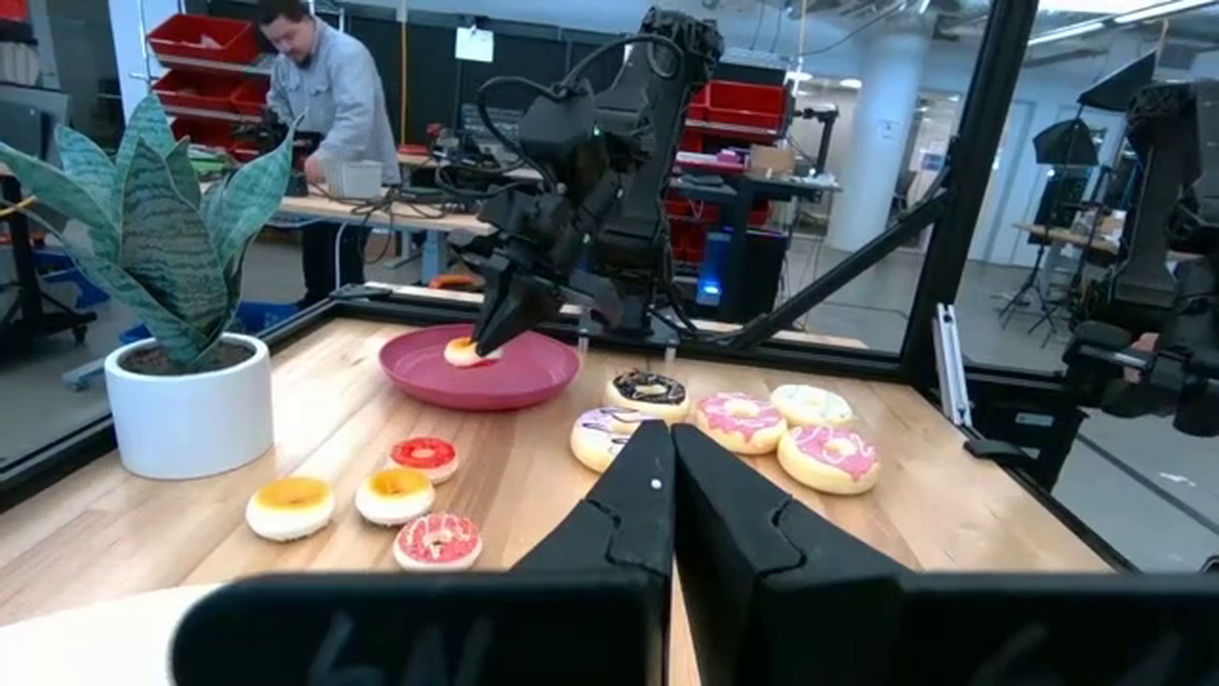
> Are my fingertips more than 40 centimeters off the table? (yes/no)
No
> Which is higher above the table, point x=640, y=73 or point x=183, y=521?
It's point x=640, y=73.
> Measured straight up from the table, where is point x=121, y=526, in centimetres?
It's 0.0 centimeters up.
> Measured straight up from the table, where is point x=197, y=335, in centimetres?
It's 9.4 centimeters up.
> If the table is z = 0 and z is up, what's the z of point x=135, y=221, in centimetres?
Its height is 17.7 centimeters.
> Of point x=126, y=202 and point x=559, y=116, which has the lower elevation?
Point x=126, y=202 is lower.
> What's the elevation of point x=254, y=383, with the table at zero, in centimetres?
Its height is 5.8 centimeters.
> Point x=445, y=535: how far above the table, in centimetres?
It's 1.7 centimeters up.
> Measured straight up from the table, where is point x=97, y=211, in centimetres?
Its height is 17.9 centimeters.
